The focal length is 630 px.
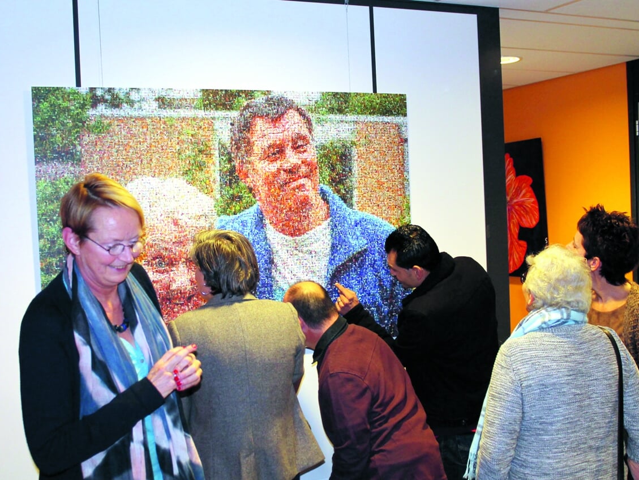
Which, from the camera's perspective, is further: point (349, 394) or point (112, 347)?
point (349, 394)

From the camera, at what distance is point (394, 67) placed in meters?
3.07

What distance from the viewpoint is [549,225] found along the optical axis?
5570 mm

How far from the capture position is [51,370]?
4.74ft

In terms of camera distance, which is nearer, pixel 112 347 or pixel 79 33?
pixel 112 347

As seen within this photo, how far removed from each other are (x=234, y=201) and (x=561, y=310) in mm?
1385

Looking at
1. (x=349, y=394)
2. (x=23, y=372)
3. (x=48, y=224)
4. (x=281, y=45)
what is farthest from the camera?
(x=281, y=45)

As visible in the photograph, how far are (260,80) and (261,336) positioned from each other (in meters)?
1.29

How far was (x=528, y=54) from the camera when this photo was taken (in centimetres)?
447

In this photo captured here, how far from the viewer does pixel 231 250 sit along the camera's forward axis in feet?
6.88

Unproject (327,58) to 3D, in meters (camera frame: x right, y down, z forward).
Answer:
(0.04, -0.84, 2.94)

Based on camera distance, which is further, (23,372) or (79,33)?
(79,33)

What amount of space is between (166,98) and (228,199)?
48 cm

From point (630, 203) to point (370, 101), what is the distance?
2883 millimetres

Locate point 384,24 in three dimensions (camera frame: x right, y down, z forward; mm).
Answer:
(309, -1032, 3046)

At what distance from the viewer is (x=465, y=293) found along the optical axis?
2569 mm

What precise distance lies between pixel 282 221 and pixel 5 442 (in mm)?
1399

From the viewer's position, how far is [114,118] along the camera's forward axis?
248cm

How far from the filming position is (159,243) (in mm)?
2558

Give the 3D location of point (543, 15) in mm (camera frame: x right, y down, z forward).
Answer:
(1227, -1228, 3502)

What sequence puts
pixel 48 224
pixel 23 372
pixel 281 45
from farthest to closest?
1. pixel 281 45
2. pixel 48 224
3. pixel 23 372

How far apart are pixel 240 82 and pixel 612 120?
11.2ft

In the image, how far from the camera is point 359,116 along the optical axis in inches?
115
